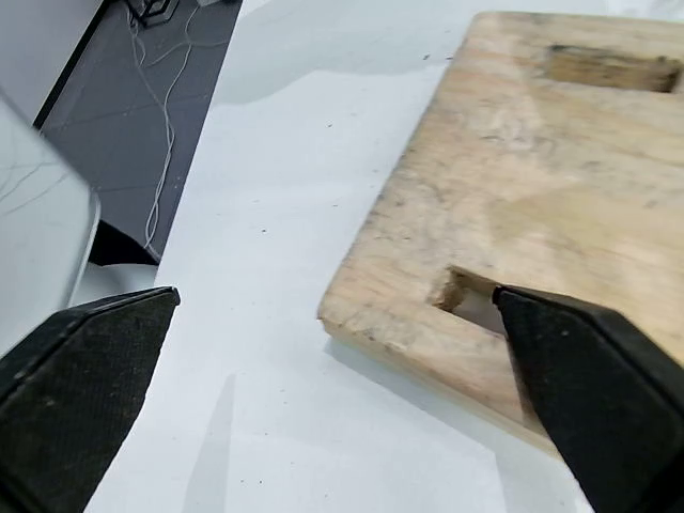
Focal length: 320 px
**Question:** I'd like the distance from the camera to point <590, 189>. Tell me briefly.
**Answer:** Roughly 97 mm.

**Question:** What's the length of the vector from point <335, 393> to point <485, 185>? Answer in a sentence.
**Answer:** They're about 94 mm apart.

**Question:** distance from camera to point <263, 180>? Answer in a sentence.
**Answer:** The depth is 186 mm.

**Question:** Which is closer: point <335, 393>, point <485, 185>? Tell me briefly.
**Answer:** Going with point <485, 185>.

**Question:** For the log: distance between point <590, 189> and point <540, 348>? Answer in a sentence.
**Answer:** I'd say 56 mm.

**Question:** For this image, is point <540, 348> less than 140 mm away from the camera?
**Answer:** yes

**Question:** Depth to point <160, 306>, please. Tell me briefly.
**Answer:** Maybe 91 mm.

